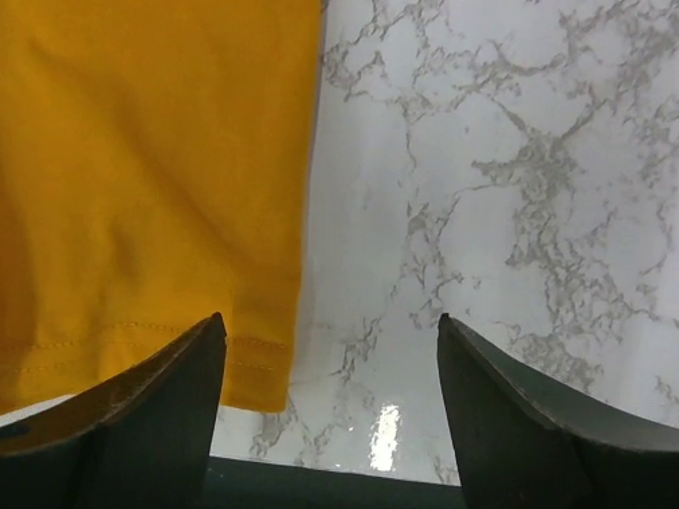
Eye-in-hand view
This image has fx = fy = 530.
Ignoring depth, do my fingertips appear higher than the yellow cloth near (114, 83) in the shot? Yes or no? no
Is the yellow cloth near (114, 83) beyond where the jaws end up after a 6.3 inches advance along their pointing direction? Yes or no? no
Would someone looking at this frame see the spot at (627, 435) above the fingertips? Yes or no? no
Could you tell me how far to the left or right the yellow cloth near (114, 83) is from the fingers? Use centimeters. left by 6.6 centimeters
